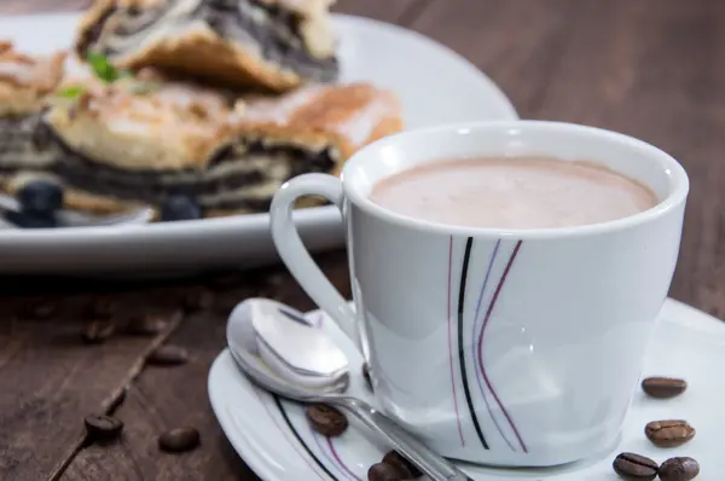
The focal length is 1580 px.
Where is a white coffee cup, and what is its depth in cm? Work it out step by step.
Position in the image: (499, 299)
Opposite edges: (274, 241), (648, 335)
Span in the image = sqrt((648 - 274)**2 + (335 - 241)**2) = 386 px
Actual span ~ 8.8 cm
Depth = focal length * actual span / span in the image = 1580 * 8.8 / 386 = 36.0 cm
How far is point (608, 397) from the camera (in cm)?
36.5
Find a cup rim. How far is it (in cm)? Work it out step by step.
Position in the image: (518, 233)
Opposite edges: (340, 178), (688, 185)
Span in the image = sqrt((688 - 340)**2 + (185 - 178)**2) = 348 px
Actual span ~ 7.9 cm
Depth = focal length * actual span / span in the image = 1580 * 7.9 / 348 = 35.9 cm
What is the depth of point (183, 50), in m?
0.619
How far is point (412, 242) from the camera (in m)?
0.351
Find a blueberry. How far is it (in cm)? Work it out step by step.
Position in the image: (40, 197)
Opposite edges: (16, 196), (62, 197)
Span in the image = sqrt((62 - 16)**2 + (197 - 196)**2) = 46 px
Actual span ~ 1.6 cm
Depth = focal length * actual span / span in the image = 1580 * 1.6 / 46 = 55.0 cm
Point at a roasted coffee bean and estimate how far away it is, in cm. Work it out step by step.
Position in the image: (668, 433)
Opposite edges: (644, 432), (694, 433)
Span in the image = sqrt((694 - 644)**2 + (433 - 432)**2) = 50 px
Actual span ~ 1.2 cm
Depth = focal length * actual span / span in the image = 1580 * 1.2 / 50 = 37.9 cm
